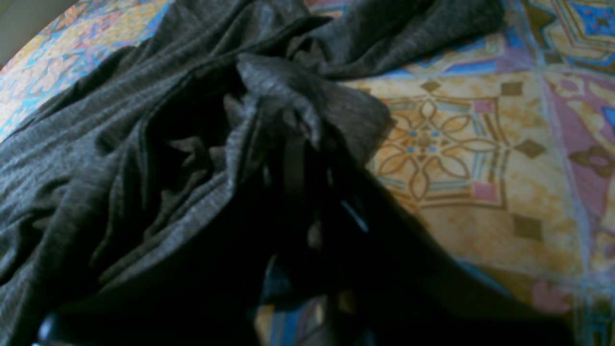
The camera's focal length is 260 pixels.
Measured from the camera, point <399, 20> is 17 cm away.
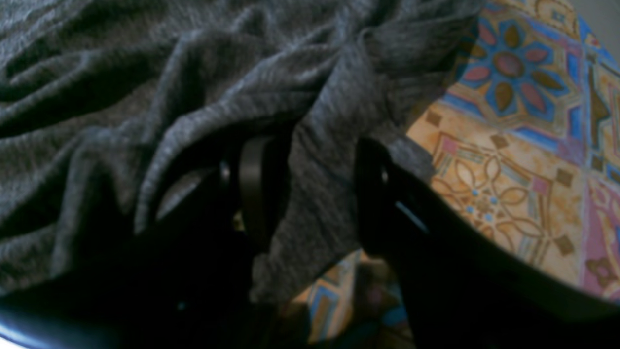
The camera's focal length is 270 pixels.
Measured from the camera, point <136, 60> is 12 cm away.
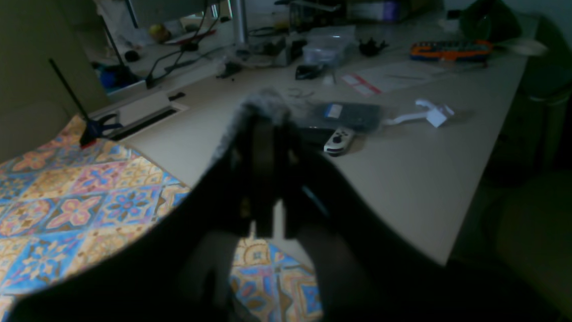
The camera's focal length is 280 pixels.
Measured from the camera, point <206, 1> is 99 cm away.
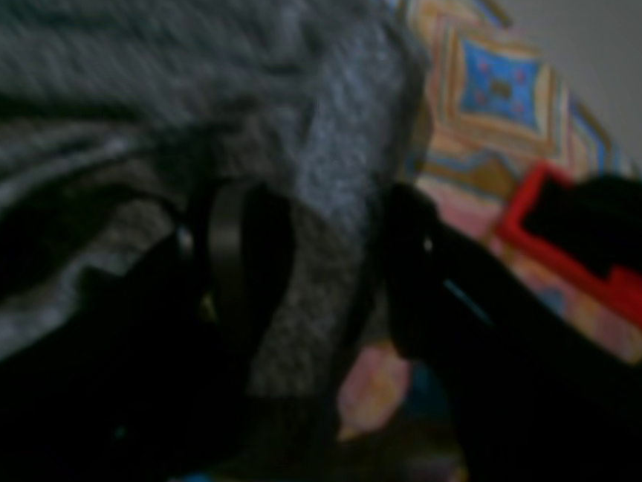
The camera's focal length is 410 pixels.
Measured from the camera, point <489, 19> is 14 cm away.
